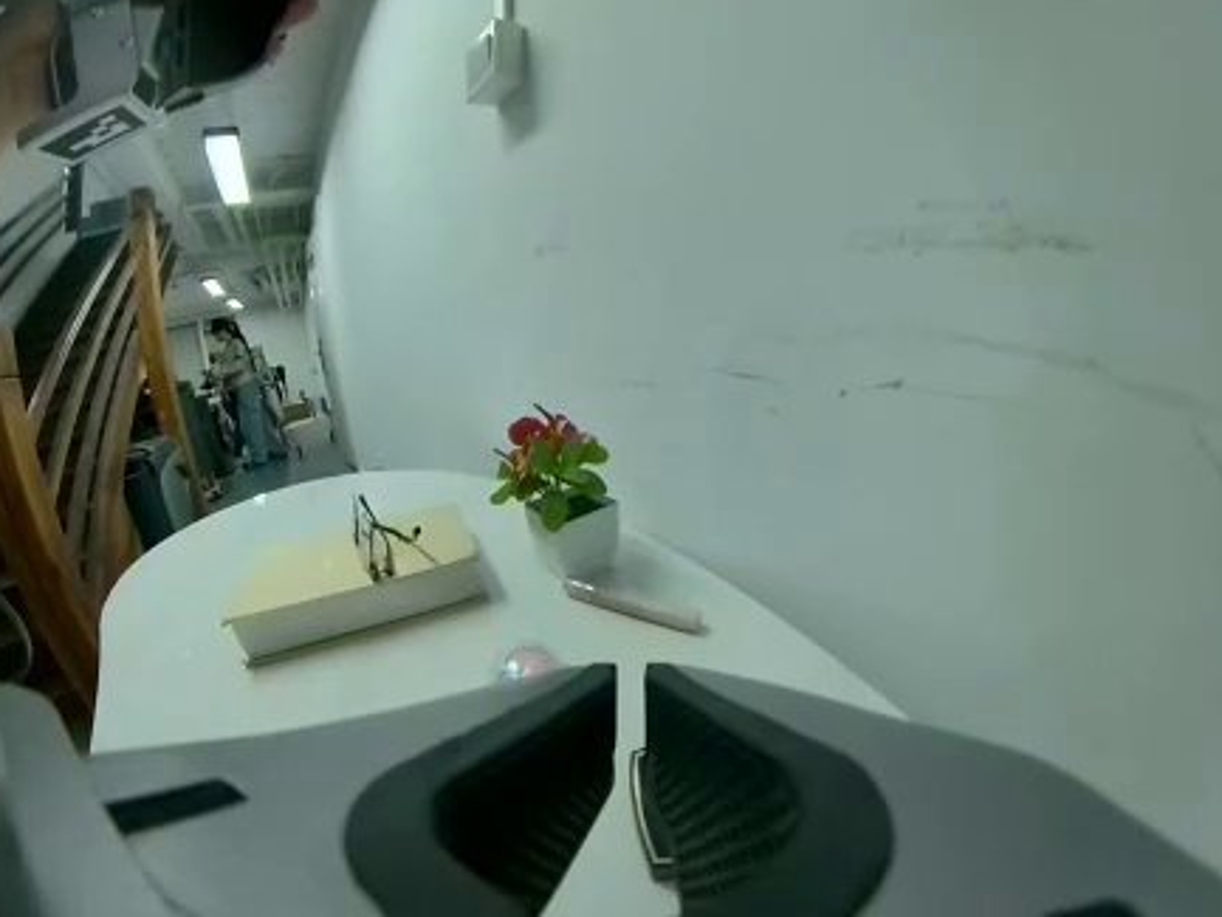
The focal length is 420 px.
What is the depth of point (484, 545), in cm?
46.0
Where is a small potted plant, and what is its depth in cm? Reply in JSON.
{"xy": [548, 466], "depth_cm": 35.8}
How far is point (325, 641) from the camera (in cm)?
30.5
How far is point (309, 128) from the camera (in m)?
2.071
